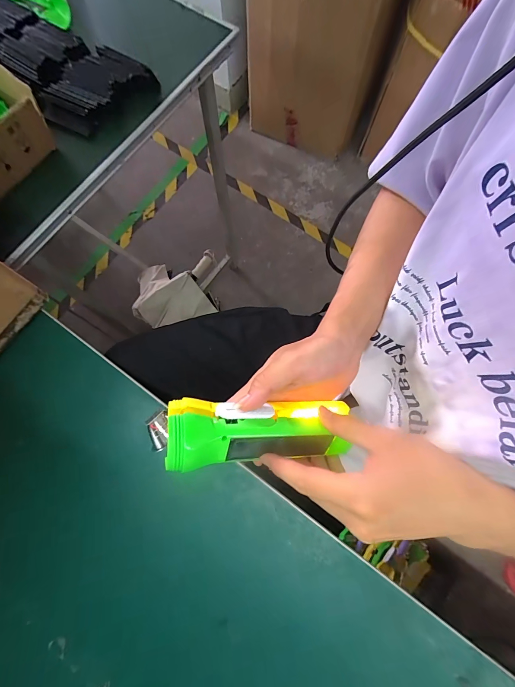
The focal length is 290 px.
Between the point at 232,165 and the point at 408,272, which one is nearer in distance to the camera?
the point at 408,272

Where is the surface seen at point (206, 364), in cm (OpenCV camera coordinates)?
(-7.1, 3.5, 40.3)

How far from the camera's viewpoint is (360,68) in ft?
3.892

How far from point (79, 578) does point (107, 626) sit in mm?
56

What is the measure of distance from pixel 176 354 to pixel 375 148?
148.0 cm

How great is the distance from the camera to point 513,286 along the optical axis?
7.64 inches

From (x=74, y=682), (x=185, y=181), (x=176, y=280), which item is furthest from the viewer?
(x=185, y=181)

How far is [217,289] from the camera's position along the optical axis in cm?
117.9

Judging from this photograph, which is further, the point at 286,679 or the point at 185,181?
the point at 185,181

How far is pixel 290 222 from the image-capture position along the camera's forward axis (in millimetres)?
1370

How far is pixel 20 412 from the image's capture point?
1.126 ft

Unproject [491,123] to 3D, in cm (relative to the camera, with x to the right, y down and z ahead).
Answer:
(14.9, -13.7, 21.0)

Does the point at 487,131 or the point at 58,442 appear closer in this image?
the point at 487,131

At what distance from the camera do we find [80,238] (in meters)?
1.206

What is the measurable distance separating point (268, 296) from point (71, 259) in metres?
0.823

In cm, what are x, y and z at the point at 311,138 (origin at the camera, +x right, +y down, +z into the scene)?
(22.4, -84.9, 137.4)

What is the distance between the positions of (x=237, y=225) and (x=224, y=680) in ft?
4.481

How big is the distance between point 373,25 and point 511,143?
1.246m

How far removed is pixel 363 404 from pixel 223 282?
92.1 centimetres

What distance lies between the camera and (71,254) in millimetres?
1221

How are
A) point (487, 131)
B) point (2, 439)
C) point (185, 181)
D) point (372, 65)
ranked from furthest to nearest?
point (185, 181) → point (372, 65) → point (2, 439) → point (487, 131)

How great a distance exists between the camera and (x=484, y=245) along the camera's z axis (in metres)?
0.212

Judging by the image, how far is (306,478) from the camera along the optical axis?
19.8 cm
